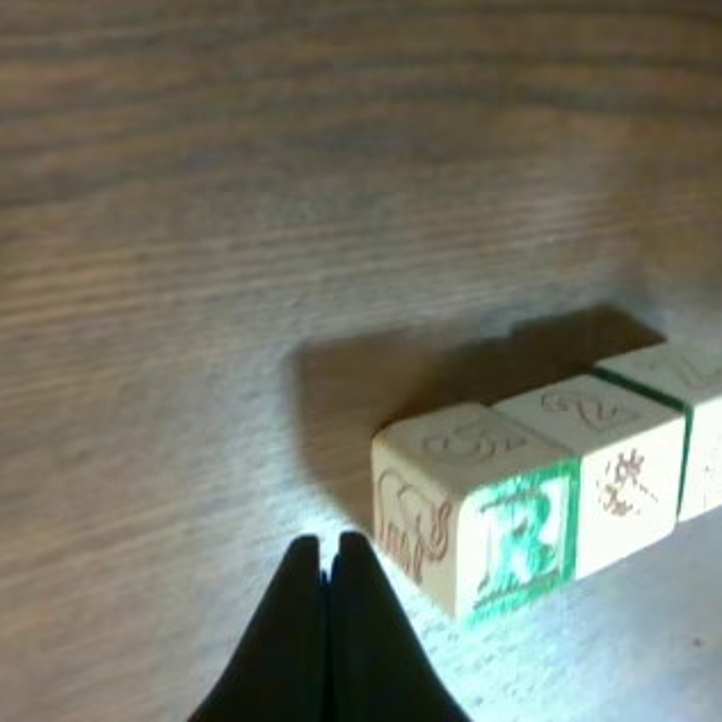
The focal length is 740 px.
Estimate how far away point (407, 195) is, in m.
0.146
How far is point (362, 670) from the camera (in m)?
0.064
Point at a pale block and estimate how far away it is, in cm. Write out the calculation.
Position in the image: (620, 432)
Endpoints: (573, 380), (652, 542)
Apparent size = sqrt((652 - 573)^2 + (542 - 380)^2) = 180 px
Real size ≈ 3.8 cm
Depth = focal length * real size / apparent size = 740 * 3.8 / 180 = 15.6 cm
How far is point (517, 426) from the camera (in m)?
0.154
